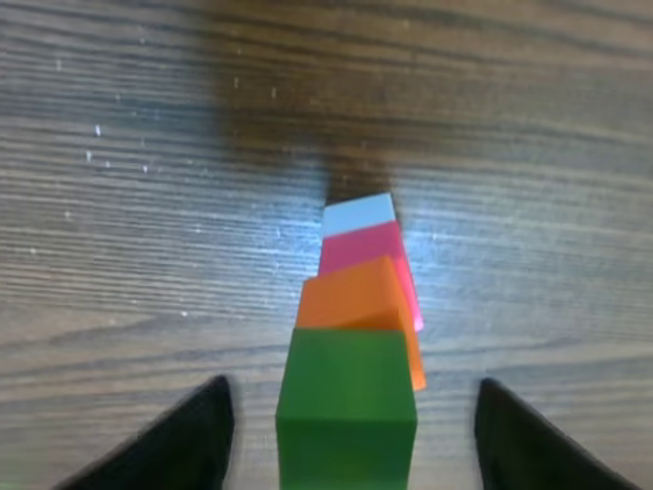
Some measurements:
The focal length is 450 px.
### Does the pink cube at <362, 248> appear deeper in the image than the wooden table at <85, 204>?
No.

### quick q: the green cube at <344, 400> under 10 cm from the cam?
Yes.

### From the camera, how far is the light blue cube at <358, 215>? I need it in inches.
6.2 in.

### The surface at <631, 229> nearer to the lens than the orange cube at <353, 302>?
No.

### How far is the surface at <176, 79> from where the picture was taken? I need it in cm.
15.4 cm.

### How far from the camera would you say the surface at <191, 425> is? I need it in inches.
3.2 in.

